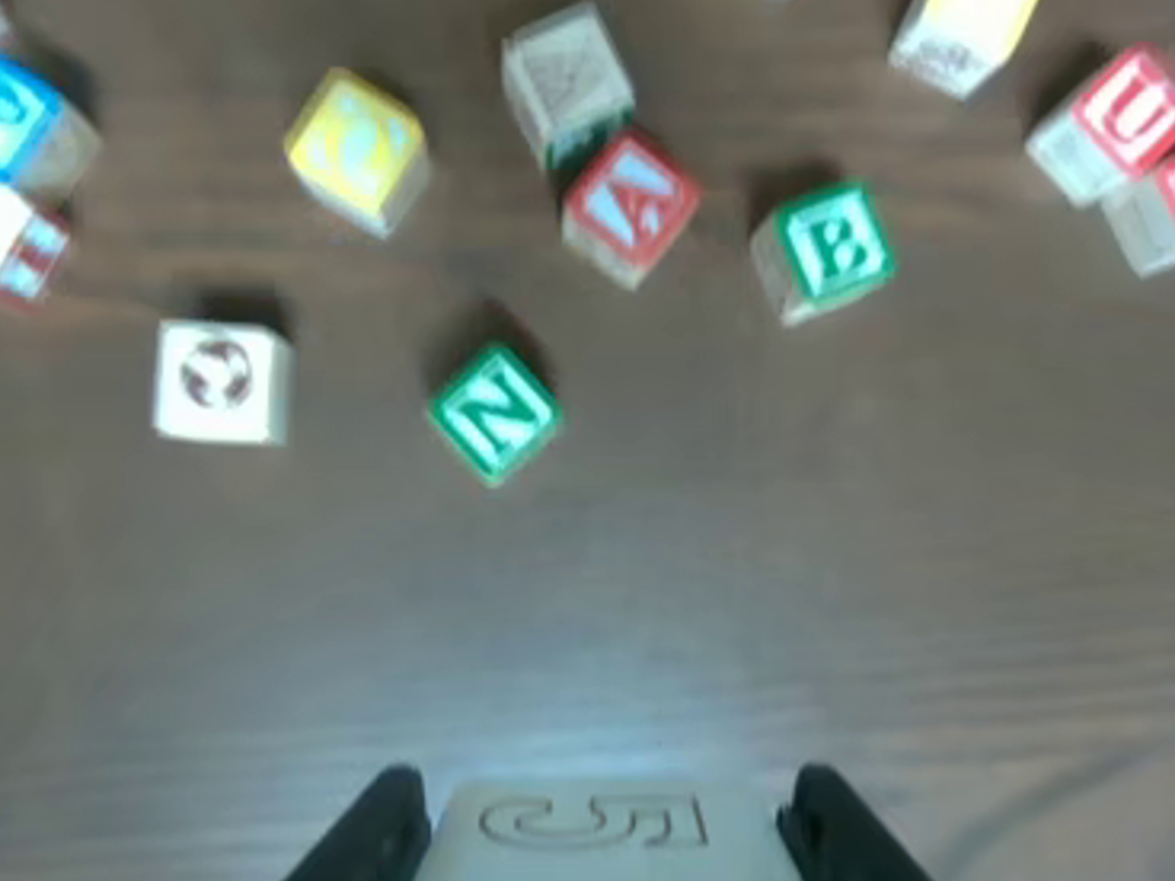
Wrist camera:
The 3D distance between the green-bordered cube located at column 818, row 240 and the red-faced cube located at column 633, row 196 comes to 6 centimetres.
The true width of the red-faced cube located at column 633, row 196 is 3 centimetres.
